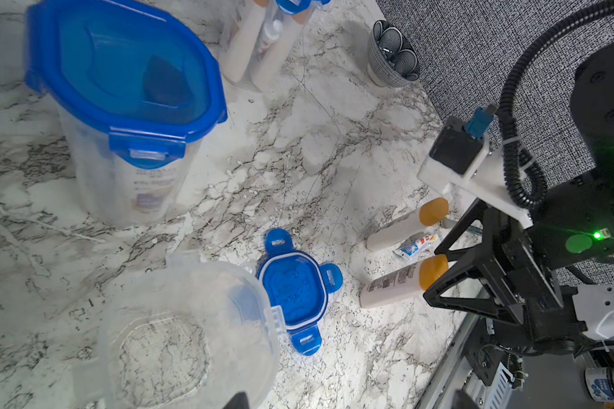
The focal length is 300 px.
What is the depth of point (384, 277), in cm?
35.1
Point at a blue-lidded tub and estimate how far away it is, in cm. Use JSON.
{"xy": [123, 66], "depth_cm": 15.2}
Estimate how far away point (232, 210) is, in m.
0.310
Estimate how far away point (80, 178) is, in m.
0.200
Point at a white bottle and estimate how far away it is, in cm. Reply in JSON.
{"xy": [428, 215], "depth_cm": 33.2}
